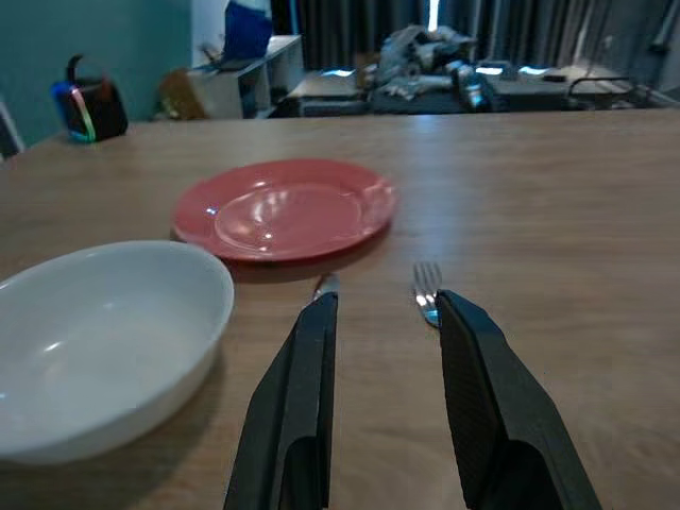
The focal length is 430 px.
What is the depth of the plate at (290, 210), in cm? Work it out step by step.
Actual size ≈ 19.4 cm
Edges: (176, 210), (393, 210)
Size in pixels = 393 − 176 = 217 px
Depth = focal length × actual size ÷ size in pixels = 430 × 19.4 ÷ 217 = 38.4 cm
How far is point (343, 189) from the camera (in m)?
0.444
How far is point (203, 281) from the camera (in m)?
0.261
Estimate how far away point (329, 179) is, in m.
0.463
